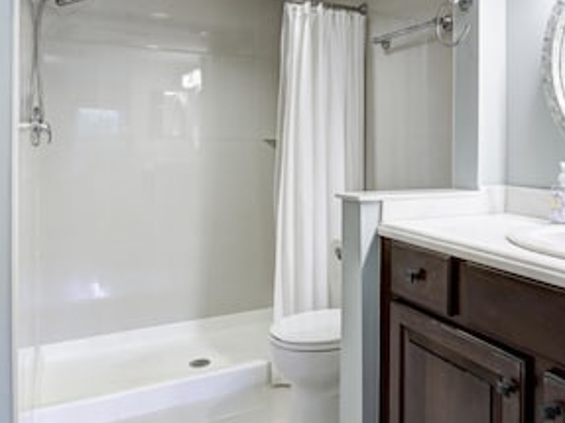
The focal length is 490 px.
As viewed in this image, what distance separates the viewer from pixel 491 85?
1.70m

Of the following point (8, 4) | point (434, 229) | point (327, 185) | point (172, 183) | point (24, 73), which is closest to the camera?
point (8, 4)

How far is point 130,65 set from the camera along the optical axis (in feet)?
9.60

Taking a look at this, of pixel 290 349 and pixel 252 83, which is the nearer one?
pixel 290 349

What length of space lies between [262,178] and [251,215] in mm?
257

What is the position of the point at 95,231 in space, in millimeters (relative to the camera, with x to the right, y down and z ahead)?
(-1031, 87, 3000)

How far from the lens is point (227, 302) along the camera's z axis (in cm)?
330

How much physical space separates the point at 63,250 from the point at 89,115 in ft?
2.51

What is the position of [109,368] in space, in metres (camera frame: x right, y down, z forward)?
(-0.86, 0.78, 2.79)

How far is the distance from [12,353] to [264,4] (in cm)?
266

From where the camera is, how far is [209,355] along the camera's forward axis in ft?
9.43

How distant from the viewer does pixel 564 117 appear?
149 cm

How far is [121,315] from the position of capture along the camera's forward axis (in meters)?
3.08

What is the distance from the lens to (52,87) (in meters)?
2.80

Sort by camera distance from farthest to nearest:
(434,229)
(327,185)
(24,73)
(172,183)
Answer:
1. (172,183)
2. (327,185)
3. (24,73)
4. (434,229)

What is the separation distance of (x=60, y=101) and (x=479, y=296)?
8.20 feet

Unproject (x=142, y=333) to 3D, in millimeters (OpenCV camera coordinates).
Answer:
(-782, 688, 3124)

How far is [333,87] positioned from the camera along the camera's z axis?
2.55m

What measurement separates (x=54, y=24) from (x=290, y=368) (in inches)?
85.9

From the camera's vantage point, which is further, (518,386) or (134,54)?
(134,54)

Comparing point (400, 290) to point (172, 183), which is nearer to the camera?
point (400, 290)

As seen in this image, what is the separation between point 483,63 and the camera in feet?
5.48

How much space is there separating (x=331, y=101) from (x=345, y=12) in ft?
1.60
